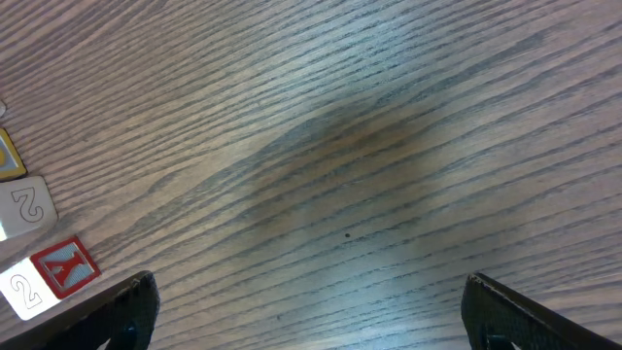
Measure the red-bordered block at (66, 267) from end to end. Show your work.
Actual size ≈ 2.9 cm
Edges: (52, 246), (80, 288)
Size in pixels = √((80 - 52)² + (288 - 246)²) = 50 px
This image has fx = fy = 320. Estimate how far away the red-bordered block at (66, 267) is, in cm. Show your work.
Distance from the camera = focal length × actual size / size in pixels = 320 × 2.9 / 50 = 18.6 cm
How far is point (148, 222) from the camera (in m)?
0.18
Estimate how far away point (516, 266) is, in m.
0.15
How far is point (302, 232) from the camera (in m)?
0.17
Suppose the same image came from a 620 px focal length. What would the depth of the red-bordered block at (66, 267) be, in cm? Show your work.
Distance from the camera = focal length × actual size / size in pixels = 620 × 2.9 / 50 = 36.0 cm
